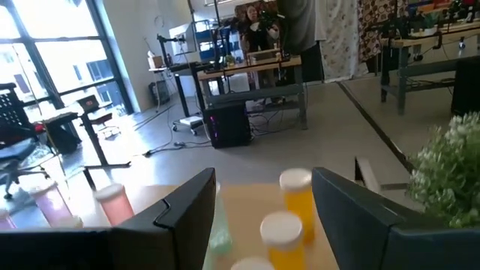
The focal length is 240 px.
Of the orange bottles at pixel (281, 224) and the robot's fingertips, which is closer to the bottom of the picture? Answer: The orange bottles at pixel (281, 224)
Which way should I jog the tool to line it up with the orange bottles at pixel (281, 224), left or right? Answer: Right
